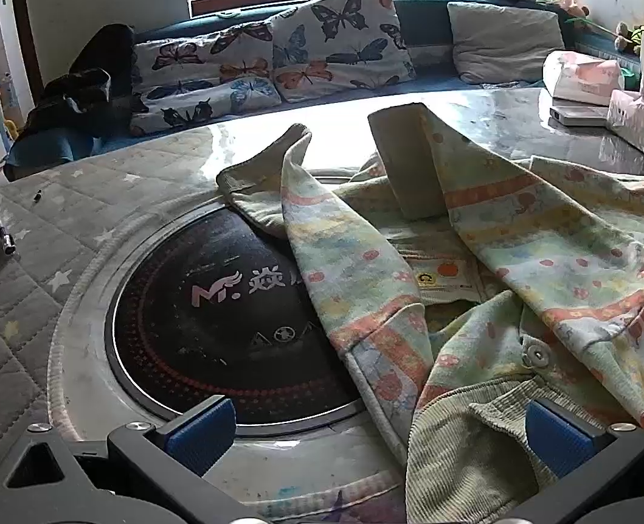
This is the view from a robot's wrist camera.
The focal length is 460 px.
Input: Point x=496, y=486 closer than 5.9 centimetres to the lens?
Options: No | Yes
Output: No
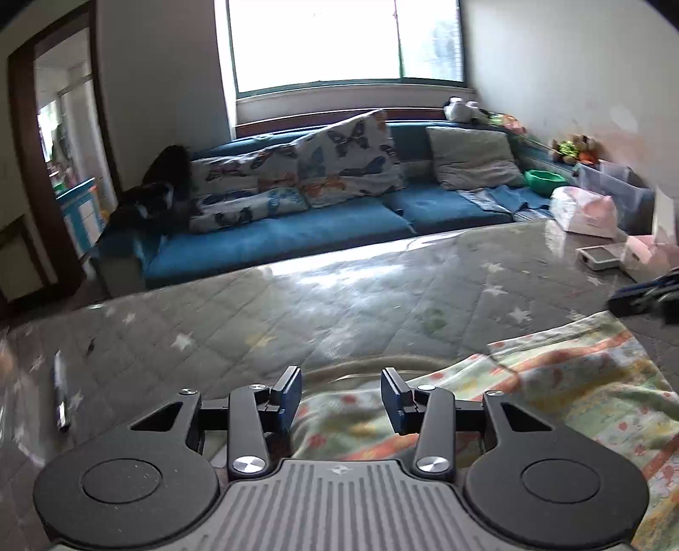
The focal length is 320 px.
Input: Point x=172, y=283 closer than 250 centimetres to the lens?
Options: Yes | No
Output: Yes
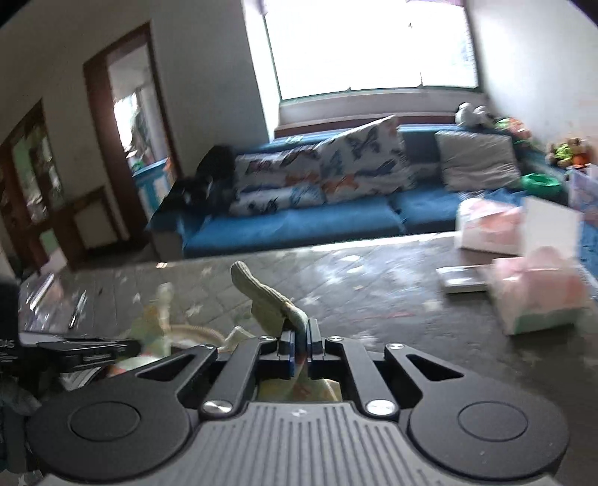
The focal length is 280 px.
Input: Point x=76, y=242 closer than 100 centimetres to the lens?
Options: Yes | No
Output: No
